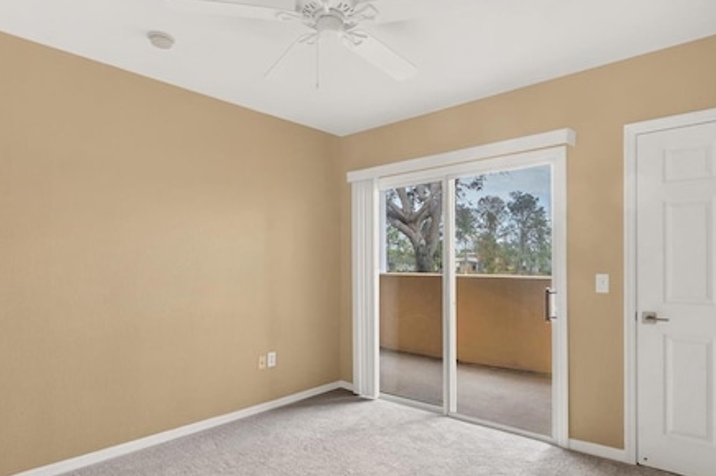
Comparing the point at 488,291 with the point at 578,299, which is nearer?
the point at 578,299

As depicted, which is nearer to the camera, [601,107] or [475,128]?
[601,107]

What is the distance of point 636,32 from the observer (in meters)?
2.47

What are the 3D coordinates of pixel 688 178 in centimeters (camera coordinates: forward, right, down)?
(249, 194, -35)

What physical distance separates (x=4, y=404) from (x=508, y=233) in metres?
3.42

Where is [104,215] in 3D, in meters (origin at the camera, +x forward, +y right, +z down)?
(3.01, -1.65, -0.13)

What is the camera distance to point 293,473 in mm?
2643

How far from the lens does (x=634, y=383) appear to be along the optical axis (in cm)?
262

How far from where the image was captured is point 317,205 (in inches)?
173

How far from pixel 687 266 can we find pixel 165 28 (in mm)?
3315

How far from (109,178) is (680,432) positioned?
3.92 m

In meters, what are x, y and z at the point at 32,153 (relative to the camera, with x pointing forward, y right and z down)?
(2.75, -1.91, -0.49)

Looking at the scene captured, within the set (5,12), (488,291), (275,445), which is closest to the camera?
(5,12)

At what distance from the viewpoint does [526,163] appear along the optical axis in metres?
3.18

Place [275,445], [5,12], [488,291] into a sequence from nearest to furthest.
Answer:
[5,12]
[275,445]
[488,291]

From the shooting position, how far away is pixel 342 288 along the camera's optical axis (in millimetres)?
4529

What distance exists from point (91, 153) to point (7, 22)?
77 centimetres

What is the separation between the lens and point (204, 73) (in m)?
3.20

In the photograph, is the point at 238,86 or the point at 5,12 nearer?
the point at 5,12

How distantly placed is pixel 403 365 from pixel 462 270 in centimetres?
113

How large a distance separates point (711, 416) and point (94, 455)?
3.76m

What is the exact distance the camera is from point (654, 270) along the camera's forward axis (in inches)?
102

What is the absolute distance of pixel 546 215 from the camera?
315cm
